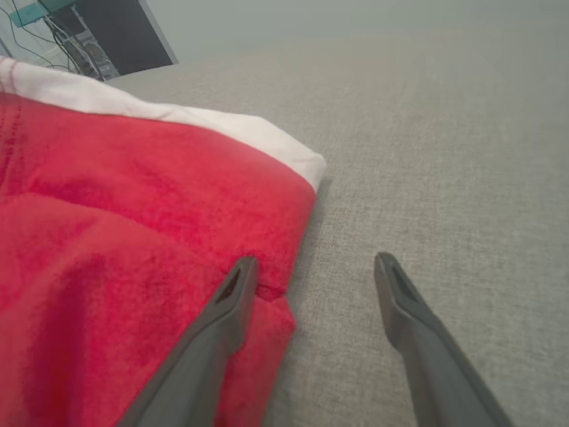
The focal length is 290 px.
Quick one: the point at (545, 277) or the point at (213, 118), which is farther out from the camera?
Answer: The point at (213, 118)
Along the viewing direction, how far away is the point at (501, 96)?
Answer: Roughly 159 millimeters
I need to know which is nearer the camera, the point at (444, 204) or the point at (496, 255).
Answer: The point at (496, 255)
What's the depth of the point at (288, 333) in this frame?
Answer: Roughly 103 millimeters
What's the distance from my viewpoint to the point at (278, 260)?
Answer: Roughly 116 millimeters
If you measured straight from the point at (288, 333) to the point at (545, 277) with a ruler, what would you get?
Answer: Roughly 91 millimeters
